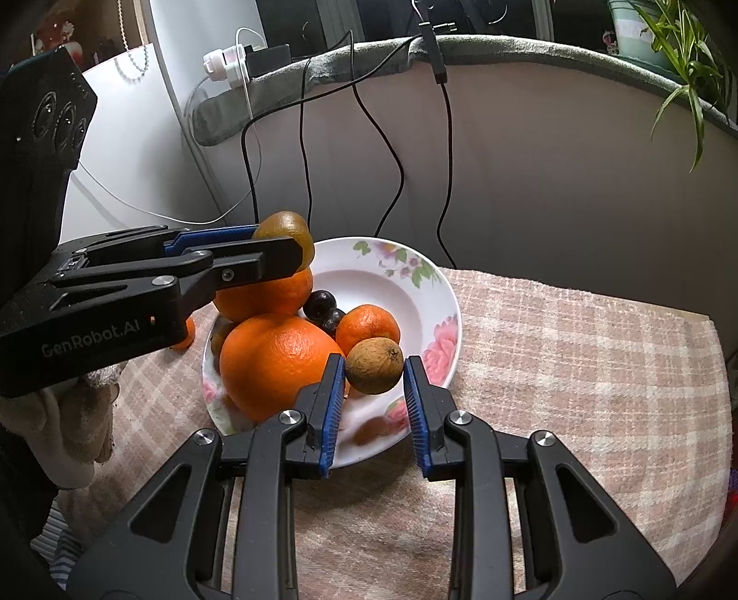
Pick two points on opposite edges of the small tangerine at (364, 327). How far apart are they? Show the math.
Physical size: about 3.6 cm
Edge pixels: (335, 333), (396, 321)
Size in pixels = sqrt((396 - 335)^2 + (333 - 321)^2) = 62 px
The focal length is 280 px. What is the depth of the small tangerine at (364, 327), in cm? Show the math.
Distance = focal length * physical size / size in pixels = 280 * 3.6 / 62 = 16.3 cm
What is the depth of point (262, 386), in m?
0.12
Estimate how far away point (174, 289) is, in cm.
6.3
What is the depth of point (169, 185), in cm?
41.6
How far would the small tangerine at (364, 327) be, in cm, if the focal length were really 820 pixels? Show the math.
Distance = focal length * physical size / size in pixels = 820 * 3.6 / 62 = 47.6 cm
